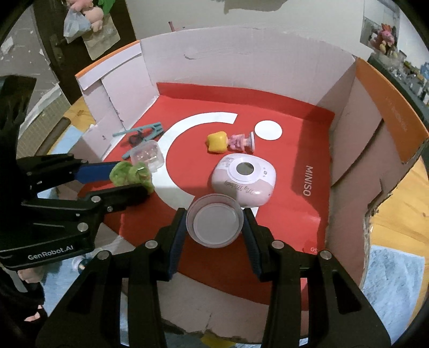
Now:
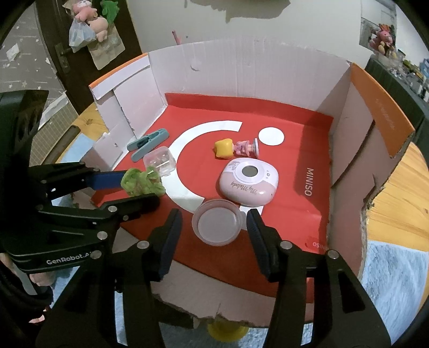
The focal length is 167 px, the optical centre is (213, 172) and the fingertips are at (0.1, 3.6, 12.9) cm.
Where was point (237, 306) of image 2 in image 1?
[229, 317]
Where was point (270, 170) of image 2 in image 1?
[267, 168]
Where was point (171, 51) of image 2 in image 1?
[164, 38]
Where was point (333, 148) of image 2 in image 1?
[334, 146]
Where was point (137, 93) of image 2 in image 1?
[127, 83]
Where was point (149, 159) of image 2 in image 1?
[137, 152]
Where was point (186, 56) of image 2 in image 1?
[180, 43]
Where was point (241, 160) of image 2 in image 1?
[235, 156]
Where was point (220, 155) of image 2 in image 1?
[213, 149]
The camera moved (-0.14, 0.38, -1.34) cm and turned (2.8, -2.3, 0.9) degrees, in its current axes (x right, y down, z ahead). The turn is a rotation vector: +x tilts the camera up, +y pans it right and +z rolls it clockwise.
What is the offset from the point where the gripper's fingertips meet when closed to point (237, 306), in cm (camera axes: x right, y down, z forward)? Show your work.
In image 1: (229, 317)
Lens distortion: too large to triangulate
Depth ~ 9.0 cm
Right of the camera ~ 1.7 cm
Down from the camera ~ 9.7 cm
Offset = (right, down, depth) - fingertips = (1.7, 9.7, 9.0) - (0.1, 3.6, 12.9) = (1.6, 6.1, -3.9) cm
Would closing now pinch that exact spot? no
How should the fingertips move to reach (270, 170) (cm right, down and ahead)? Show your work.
In image 1: (267, 168)
Lens distortion: small
Without the rotation = (267, 168) rotated by (-2.8, 2.3, -0.9) degrees = (274, 175)
Shift in y = 175 - 170 = 5 px, too small to triangulate
Depth ~ 14.1 cm
Right of the camera ~ 5.1 cm
Down from the camera ~ -0.1 cm
Offset = (right, down, depth) - fingertips = (5.1, -0.1, 14.1) - (0.1, 3.6, 12.9) = (5.0, -3.7, 1.2) cm
Would closing now pinch that exact spot? no
